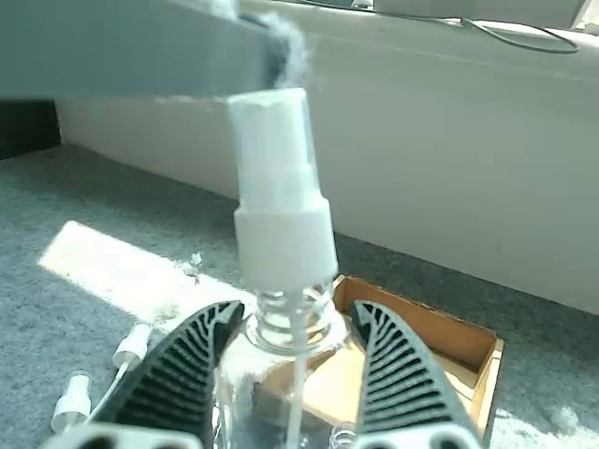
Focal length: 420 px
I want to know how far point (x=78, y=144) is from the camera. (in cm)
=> Approx. 74.0 cm
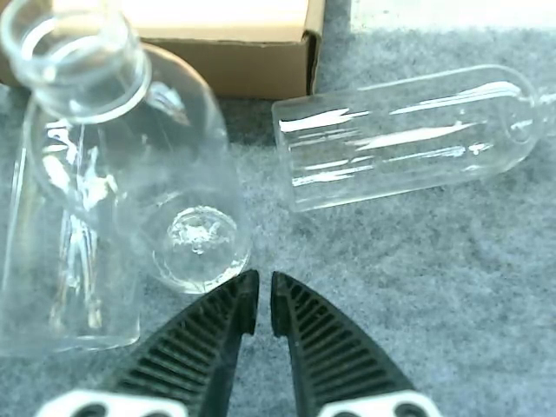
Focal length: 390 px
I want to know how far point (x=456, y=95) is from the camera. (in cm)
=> Approx. 17.7 cm
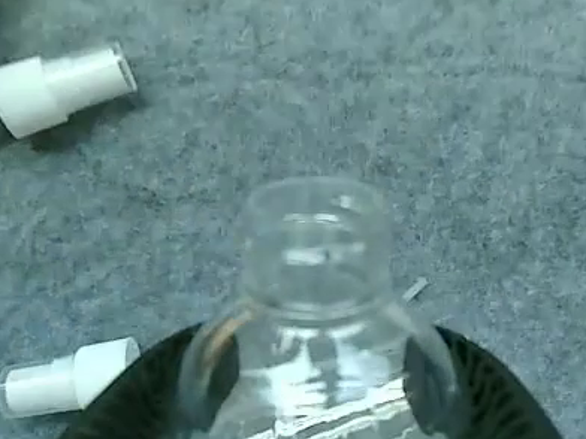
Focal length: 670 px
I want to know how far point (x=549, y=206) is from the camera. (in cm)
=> Approx. 24.3 cm
